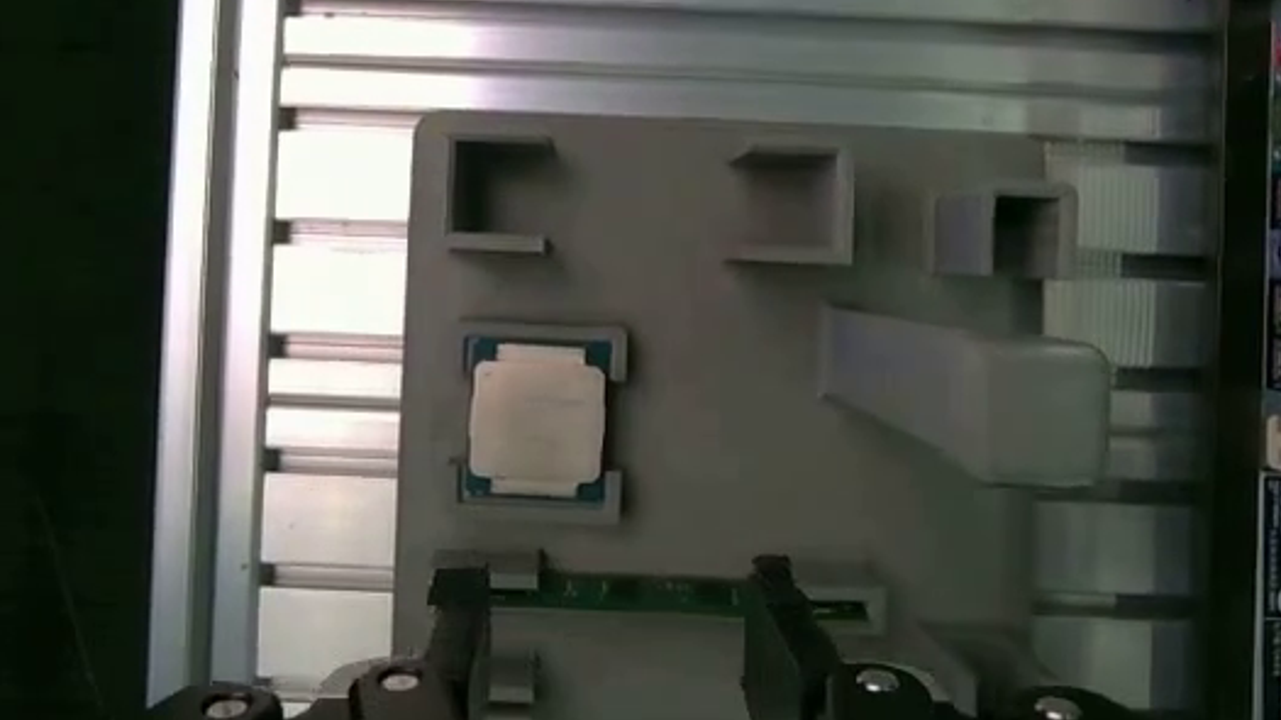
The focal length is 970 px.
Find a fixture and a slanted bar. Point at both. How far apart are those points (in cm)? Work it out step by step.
Fixture: at (711, 435), depth ≈ 33.0 cm
Slanted bar: at (967, 389), depth ≈ 19.6 cm
Gap in the image plane ≈ 4.9 cm
Depth gap = 33.0 - 19.6 = 13.4 cm
Total distance = sqrt(gap in the image plane^2 + depth gap^2) = sqrt(4.9^2 + 13.4^2) = 14.3 cm
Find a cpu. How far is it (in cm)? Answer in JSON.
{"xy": [535, 421], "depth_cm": 31.5}
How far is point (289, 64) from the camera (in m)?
0.34
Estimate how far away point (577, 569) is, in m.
0.33
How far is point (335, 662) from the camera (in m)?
0.34
